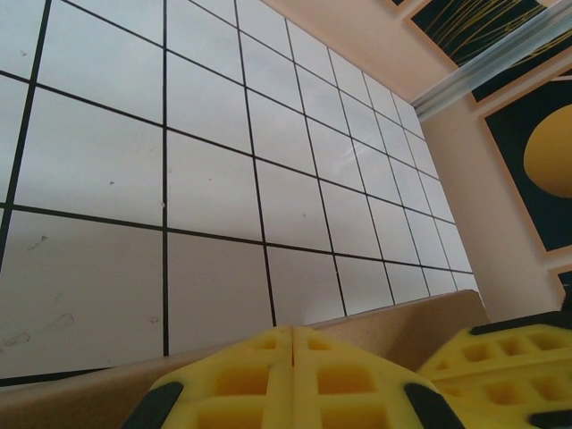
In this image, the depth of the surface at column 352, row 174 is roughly 50.5 cm.
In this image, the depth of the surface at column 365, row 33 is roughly 65.9 cm.
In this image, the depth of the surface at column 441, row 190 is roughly 71.3 cm.
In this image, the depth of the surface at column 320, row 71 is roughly 56.7 cm.
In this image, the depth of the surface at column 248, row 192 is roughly 35.5 cm.
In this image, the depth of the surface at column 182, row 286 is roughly 26.9 cm.
